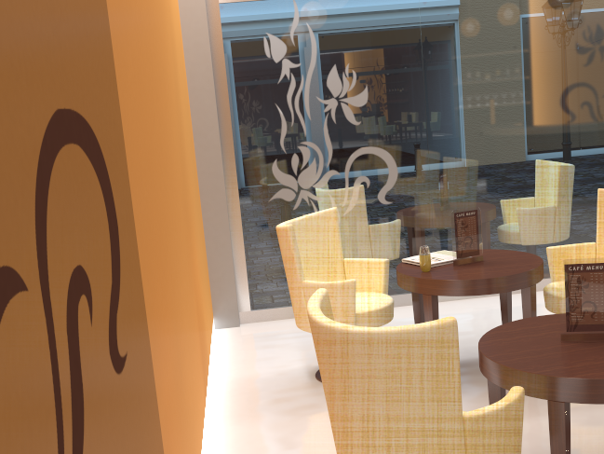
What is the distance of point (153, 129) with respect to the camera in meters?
3.26

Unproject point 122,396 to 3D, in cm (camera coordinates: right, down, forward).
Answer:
(-41, 39, 188)

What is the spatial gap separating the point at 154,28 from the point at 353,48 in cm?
284

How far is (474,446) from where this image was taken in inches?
104

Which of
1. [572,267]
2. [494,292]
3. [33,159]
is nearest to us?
[33,159]

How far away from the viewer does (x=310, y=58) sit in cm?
644

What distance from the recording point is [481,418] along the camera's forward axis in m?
2.64

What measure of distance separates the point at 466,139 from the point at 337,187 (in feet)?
3.65

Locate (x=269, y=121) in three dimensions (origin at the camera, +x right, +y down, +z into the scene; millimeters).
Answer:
(-252, -819, 6475)

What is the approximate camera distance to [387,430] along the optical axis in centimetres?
266

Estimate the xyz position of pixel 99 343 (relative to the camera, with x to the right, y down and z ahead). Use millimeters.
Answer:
(-409, 235, 1668)

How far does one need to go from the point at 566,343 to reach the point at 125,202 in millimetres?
1903

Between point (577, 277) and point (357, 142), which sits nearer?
point (577, 277)

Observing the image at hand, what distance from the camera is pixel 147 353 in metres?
2.38

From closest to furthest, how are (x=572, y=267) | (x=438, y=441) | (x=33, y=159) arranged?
(x=33, y=159), (x=438, y=441), (x=572, y=267)

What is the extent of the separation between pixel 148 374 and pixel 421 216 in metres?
4.58

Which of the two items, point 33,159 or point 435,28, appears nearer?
point 33,159

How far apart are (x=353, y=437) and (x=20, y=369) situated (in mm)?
1832

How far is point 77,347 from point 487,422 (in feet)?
5.29

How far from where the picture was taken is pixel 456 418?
8.55 ft

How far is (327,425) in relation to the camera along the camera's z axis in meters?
4.40

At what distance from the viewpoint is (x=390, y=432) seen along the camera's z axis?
2.66 meters

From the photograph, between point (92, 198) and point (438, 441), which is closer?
point (92, 198)
